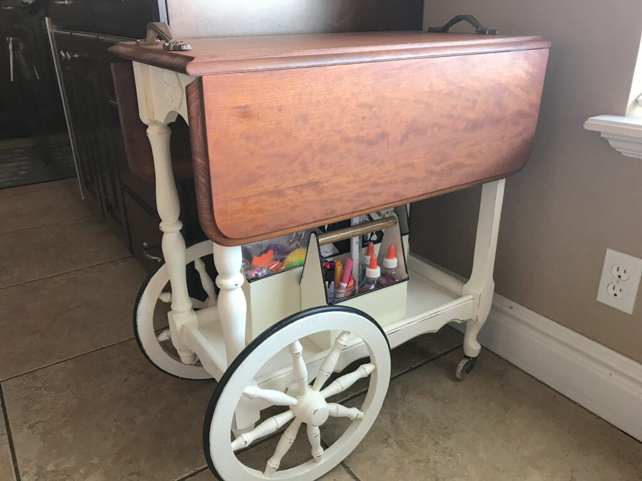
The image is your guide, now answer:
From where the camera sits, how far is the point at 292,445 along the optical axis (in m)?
1.03

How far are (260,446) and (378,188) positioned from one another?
0.58 meters

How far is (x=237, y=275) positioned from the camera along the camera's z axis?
78 cm

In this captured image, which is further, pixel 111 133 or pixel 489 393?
pixel 111 133

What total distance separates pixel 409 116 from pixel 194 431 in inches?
30.0

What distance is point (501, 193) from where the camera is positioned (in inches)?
42.2

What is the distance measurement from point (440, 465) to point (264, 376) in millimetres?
386

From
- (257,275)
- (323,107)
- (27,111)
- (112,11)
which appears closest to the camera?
(323,107)

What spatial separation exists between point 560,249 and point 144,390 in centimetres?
99

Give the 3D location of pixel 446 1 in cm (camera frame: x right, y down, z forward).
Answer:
(30, -57, 123)

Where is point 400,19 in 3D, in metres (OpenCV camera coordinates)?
(0.19, -0.54, 1.26)

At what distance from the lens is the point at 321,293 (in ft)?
3.11

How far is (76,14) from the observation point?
1.41 m

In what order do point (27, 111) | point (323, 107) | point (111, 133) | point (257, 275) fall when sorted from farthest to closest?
point (27, 111)
point (111, 133)
point (257, 275)
point (323, 107)

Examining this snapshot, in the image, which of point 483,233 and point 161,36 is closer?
point 161,36

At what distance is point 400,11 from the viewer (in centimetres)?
126

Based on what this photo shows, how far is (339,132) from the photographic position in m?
0.74

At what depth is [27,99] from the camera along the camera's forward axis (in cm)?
259

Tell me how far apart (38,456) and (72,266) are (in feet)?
2.97

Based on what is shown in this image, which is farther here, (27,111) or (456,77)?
(27,111)

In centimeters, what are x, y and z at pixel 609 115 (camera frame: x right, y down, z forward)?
(54, -24, 97)

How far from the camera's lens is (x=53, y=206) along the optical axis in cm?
235

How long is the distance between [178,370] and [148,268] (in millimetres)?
485
